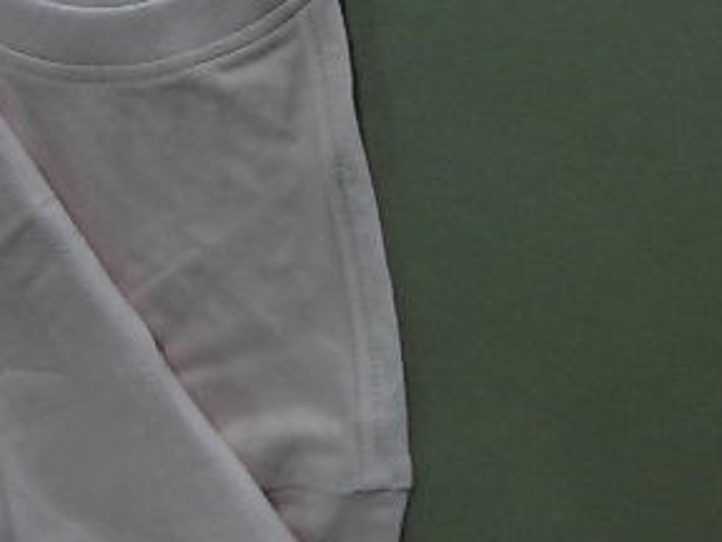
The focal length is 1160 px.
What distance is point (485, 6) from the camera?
28.6cm

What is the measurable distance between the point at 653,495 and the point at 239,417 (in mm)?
111

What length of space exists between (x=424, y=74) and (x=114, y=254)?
10.2 centimetres

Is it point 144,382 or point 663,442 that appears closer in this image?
point 663,442

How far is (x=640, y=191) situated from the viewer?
0.283 meters

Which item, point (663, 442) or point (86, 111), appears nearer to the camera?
point (663, 442)

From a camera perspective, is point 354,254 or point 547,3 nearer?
point 547,3

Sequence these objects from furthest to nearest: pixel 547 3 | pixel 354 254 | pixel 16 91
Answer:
1. pixel 16 91
2. pixel 354 254
3. pixel 547 3

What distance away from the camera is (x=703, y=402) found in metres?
0.287

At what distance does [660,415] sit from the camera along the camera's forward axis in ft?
0.952

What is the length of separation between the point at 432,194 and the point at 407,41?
0.131 ft

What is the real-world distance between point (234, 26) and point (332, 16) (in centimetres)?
2.7

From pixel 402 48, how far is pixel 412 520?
12.4 centimetres

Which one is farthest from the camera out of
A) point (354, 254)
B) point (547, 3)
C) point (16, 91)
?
point (16, 91)

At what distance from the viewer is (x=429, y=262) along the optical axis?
301 mm

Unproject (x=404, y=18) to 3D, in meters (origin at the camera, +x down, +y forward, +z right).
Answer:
(-0.065, 0.293, 0.011)

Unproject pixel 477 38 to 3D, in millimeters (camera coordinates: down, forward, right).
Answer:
(-59, 288, 29)

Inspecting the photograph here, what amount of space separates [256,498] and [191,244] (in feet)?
0.232

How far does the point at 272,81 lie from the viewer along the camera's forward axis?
12.03 inches

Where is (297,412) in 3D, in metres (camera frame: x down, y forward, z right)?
(0.037, 0.318, -0.017)

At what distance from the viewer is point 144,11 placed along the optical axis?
0.311 meters

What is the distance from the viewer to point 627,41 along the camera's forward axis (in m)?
0.278

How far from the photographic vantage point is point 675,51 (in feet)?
0.902
